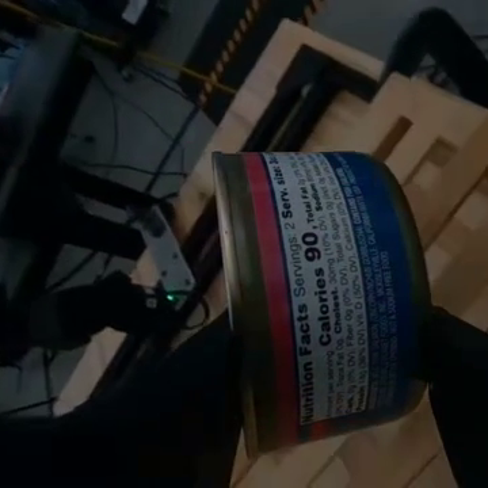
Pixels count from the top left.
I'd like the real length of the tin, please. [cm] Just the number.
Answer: 6.6
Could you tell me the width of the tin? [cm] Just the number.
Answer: 4.3
